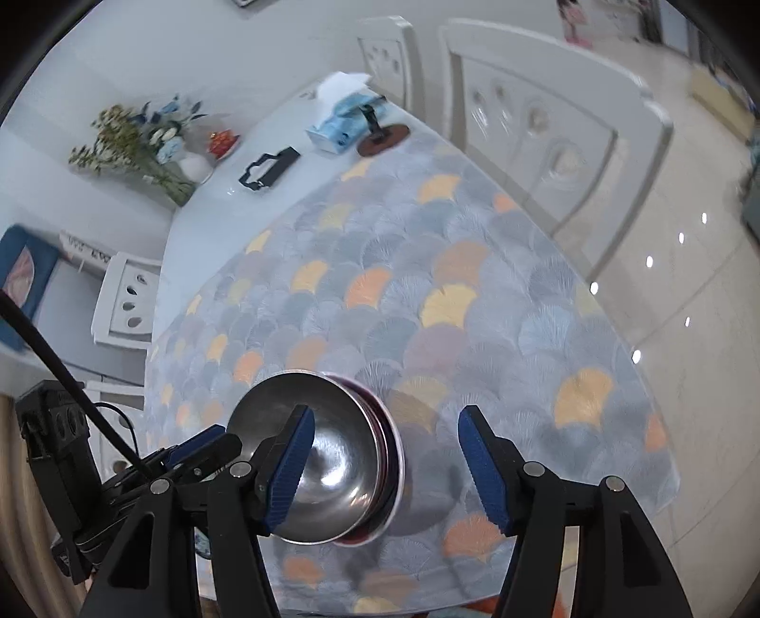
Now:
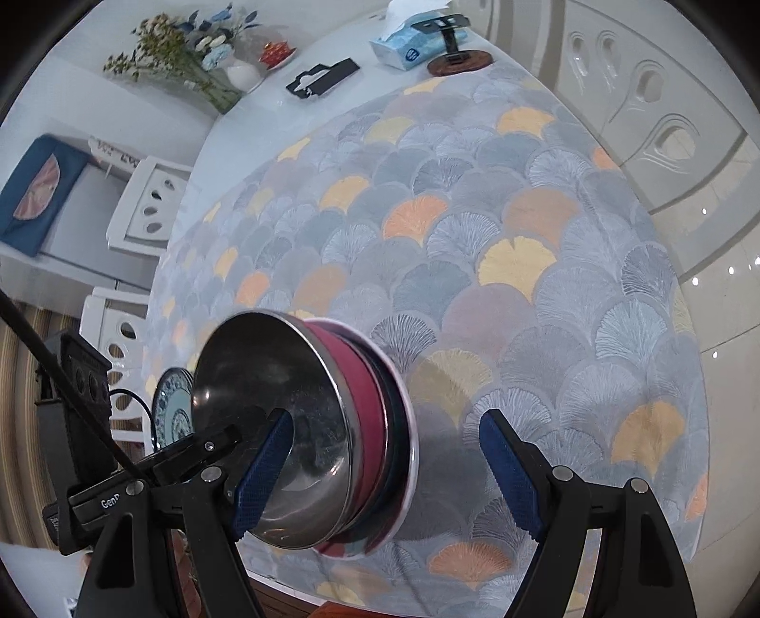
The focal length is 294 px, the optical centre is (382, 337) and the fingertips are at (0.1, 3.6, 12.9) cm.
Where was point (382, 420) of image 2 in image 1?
[382, 435]
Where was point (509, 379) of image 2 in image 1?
[461, 388]
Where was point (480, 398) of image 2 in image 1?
[443, 407]
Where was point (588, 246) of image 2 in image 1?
[498, 276]
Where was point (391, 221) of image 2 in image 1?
[350, 294]
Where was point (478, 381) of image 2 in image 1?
[438, 396]
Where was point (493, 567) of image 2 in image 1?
[492, 537]
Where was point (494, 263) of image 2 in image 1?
[431, 309]
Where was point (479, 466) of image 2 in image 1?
[456, 461]
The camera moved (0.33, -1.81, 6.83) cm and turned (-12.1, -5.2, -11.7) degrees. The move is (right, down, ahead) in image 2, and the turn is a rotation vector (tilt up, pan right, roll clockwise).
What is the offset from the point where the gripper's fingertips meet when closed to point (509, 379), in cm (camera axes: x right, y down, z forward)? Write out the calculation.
Same point in image 1: (461, 388)
Lens distortion: small
Without the rotation = (461, 388) rotated by (12.1, 5.2, 11.7) degrees = (483, 344)
Parallax in y = 344 - 379 = -35 px
Pixels from centre = 344 - 337 = 7 px
Depth = (focal length * move down - pixels from centre * move ahead) / parallax = (294 * (-1.81) - 7 * 6.83) / (-35) = (-532.14 - 47.81) / (-35) = -579.95 / (-35) = 16.6 cm
Right of the camera: about 7.8 cm
Down from the camera: about 2.6 cm
From the fingertips = (right, down, depth) - fingertips = (7.8, 2.6, 16.6) - (0.1, 3.6, 12.9) = (7.7, -1.0, 3.7) cm
Is that point where the fingertips would close? no
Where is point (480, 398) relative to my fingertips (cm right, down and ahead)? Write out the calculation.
Same point in image 1: (443, 407)
Lens distortion: small
Without the rotation = (443, 407) rotated by (12.1, 5.2, 11.7) degrees = (460, 358)
Parallax in y = 358 - 398 = -40 px
Pixels from centre = 358 - 337 = 21 px
Depth = (focal length * move down - pixels from centre * move ahead) / parallax = (294 * (-1.81) - 21 * 6.83) / (-40) = (-532.14 - 143.43) / (-40) = -675.57 / (-40) = 16.9 cm
Right of the camera: about 6.0 cm
Down from the camera: about 3.7 cm
From the fingertips = (right, down, depth) - fingertips = (6.0, 3.7, 16.9) - (0.1, 3.6, 12.9) = (5.9, 0.1, 4.0) cm
Is that point where the fingertips would close? no
